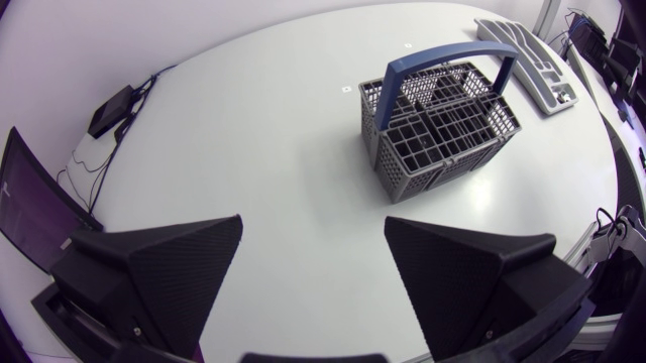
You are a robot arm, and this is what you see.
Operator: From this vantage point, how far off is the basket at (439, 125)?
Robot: The distance between the lens and the basket at (439, 125) is 258 mm.
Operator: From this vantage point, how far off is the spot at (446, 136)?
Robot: The distance between the lens and the spot at (446, 136) is 251 mm.
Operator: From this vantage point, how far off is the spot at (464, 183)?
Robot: The distance between the lens and the spot at (464, 183) is 328 mm.
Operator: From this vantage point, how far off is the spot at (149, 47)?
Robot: The distance between the lens and the spot at (149, 47) is 549 mm.
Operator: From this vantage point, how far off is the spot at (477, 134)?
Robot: The distance between the lens and the spot at (477, 134) is 237 mm.
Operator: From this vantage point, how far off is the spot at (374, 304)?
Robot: The distance between the lens and the spot at (374, 304) is 277 mm.
